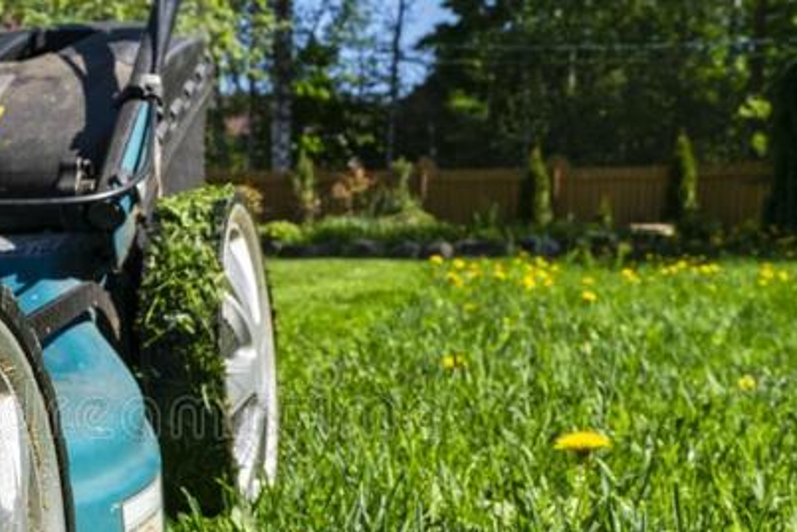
Estimate the distance between the camera and the silver hubcap at 248,356. Answer in meters. Roughly is fine.
1.3
